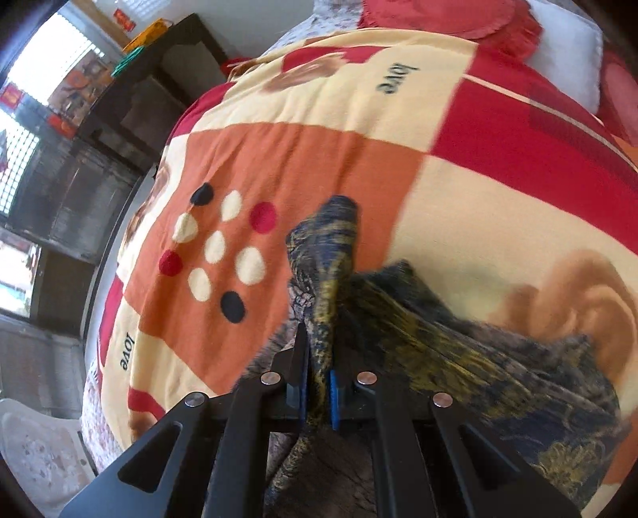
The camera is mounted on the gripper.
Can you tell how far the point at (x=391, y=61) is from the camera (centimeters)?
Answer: Estimated at 17.3 centimetres.
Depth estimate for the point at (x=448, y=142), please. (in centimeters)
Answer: 14.4 centimetres.
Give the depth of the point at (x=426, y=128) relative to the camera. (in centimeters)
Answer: About 15.2 centimetres from the camera.
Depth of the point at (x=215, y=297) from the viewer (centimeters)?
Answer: Maybe 21.8 centimetres.
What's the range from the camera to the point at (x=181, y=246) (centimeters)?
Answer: That's 22.7 centimetres.
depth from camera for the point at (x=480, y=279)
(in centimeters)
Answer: About 12.3 centimetres from the camera.
